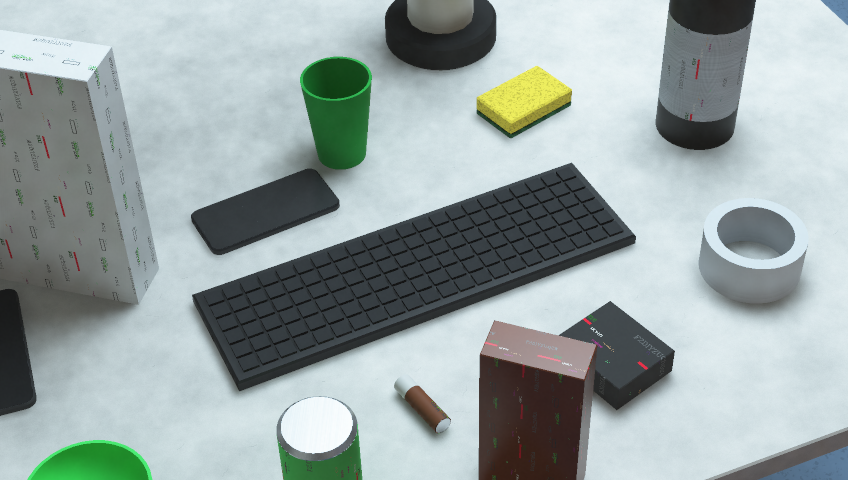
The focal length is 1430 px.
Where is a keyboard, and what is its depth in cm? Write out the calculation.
Location: (407, 274)
Edge pixels: (215, 343), (602, 199)
Size in the image = √((602 - 215)² + (343 - 199)²) = 413 px
Actual size ≈ 43.0 cm
Depth = focal length · actual size / size in the image = 1430 · 43.0 / 413 = 148.9 cm
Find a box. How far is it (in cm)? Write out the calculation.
Location: (534, 404)
Edge pixels: (479, 400), (591, 400)
Size in the image = 591 - 479 = 112 px
Actual size ≈ 9.2 cm
Depth = focal length · actual size / size in the image = 1430 · 9.2 / 112 = 117.5 cm
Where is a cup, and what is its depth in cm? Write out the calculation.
Location: (338, 116)
Edge pixels: (336, 57), (336, 168)
Size in the image = 168 - 57 = 111 px
Actual size ≈ 12.0 cm
Depth = focal length · actual size / size in the image = 1430 · 12.0 / 111 = 154.6 cm
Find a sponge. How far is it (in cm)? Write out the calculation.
Location: (523, 101)
Edge pixels: (487, 121), (560, 81)
Size in the image = √((560 - 487)² + (121 - 81)²) = 83 px
Actual size ≈ 9.9 cm
Depth = focal length · actual size / size in the image = 1430 · 9.9 / 83 = 170.6 cm
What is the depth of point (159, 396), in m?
1.339
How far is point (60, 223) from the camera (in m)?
1.370
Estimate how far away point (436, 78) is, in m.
1.679
